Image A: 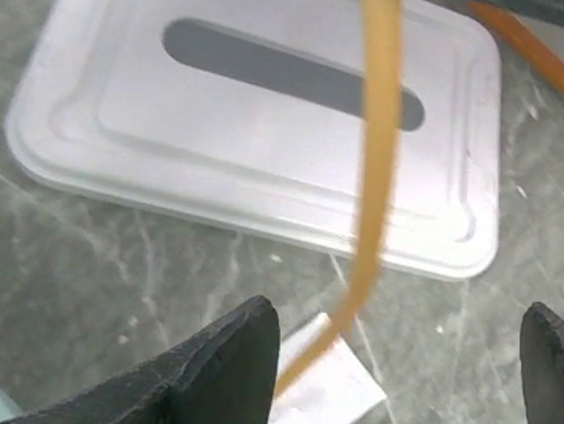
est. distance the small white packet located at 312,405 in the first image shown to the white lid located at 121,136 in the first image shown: 0.180m.
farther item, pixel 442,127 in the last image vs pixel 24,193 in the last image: Pixel 442,127 in the last image.
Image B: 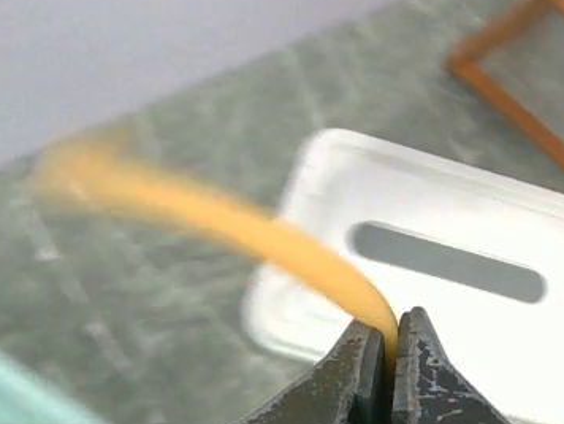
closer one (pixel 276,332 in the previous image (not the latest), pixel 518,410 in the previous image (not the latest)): Pixel 276,332 in the previous image (not the latest).
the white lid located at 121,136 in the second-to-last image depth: 0.401m.
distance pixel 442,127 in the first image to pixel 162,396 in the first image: 0.390m.
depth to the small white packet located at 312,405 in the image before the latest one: 0.369m.
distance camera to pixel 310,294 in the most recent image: 0.538m.
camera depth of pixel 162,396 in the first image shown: 0.096m.
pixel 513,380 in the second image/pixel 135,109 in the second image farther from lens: Pixel 135,109 in the second image.
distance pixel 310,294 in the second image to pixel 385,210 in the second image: 0.100m.
